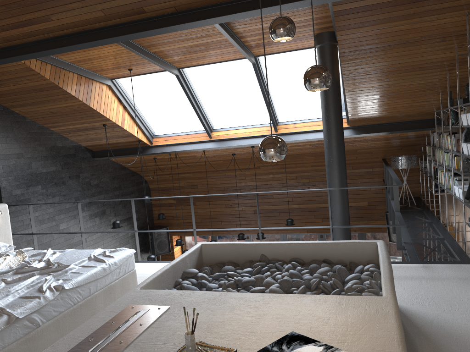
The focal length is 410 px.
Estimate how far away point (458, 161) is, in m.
5.579
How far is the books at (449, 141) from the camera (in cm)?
599.5
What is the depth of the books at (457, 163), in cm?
547.9
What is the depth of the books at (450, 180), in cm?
597.4
